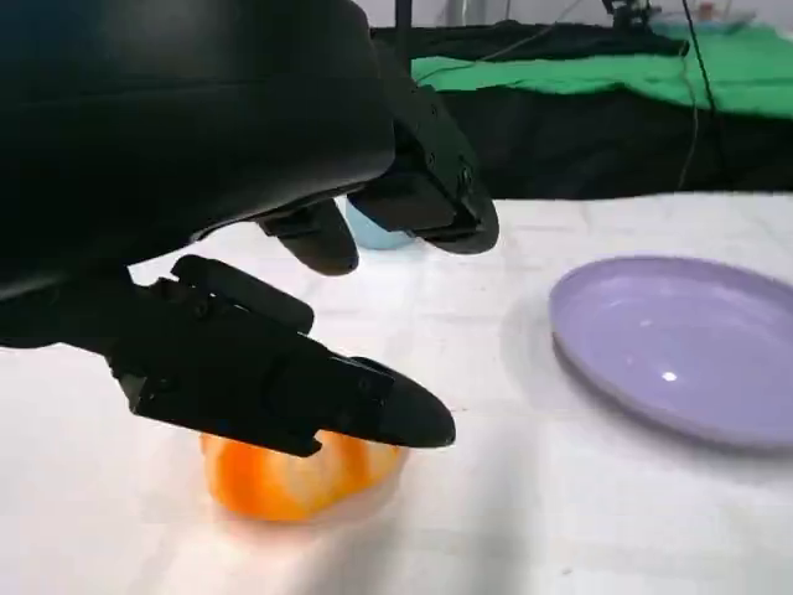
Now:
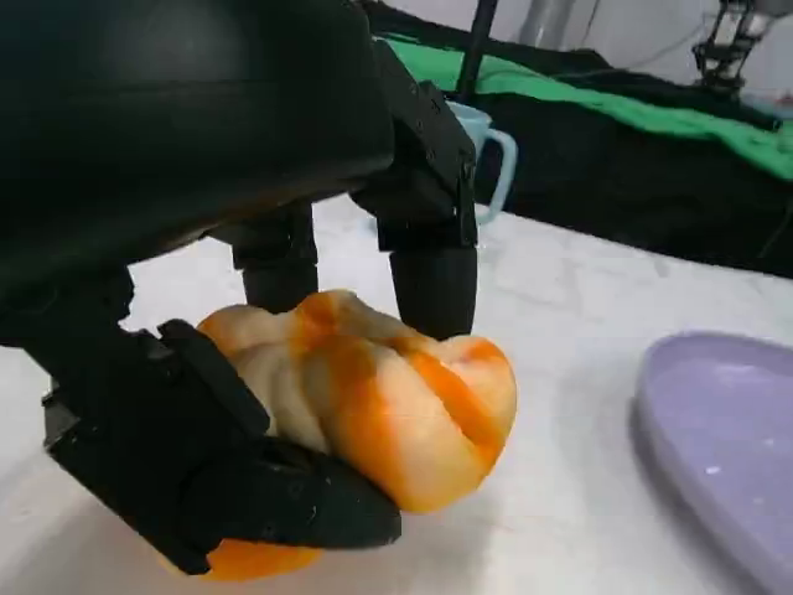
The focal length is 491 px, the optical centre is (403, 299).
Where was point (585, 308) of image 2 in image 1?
[524, 263]
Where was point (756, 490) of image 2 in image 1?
[633, 357]
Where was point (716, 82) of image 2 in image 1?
[629, 16]
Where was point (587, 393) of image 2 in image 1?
[524, 324]
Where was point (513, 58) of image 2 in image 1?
[441, 50]
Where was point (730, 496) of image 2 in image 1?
[615, 365]
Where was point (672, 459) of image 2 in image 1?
[568, 350]
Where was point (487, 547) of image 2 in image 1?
[463, 424]
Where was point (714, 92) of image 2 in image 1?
[629, 27]
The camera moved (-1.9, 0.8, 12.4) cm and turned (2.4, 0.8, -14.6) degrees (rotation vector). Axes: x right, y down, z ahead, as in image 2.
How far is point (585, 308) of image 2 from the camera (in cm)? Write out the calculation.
In image 1: (524, 263)
Lens distortion: small
Without the rotation = (524, 263) rotated by (-2.4, -0.8, 14.6) degrees = (519, 314)
Parallax in x = 519 − 585 = -66 px
Pixels from centre = 519 − 403 = 116 px
Depth = (focal length × move right − pixels from centre × move ahead) ÷ parallax = (491 × (-1.9) − 116 × 12.4) ÷ (-66) = (-932.9 − 1438.4) ÷ (-66) = -2371.3 ÷ (-66) = 35.9 cm
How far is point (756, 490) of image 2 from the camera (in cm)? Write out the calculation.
In image 1: (633, 357)
Lens distortion: small
Without the rotation = (633, 357) rotated by (-2.4, -0.8, 14.6) degrees = (602, 433)
Parallax in x = 602 − 756 = -154 px
Pixels from centre = 602 − 403 = 199 px
Depth = (focal length × move right − pixels from centre × move ahead) ÷ parallax = (491 × (-1.9) − 199 × 12.4) ÷ (-154) = (-932.9 − 2467.6) ÷ (-154) = -3400.5 ÷ (-154) = 22.1 cm
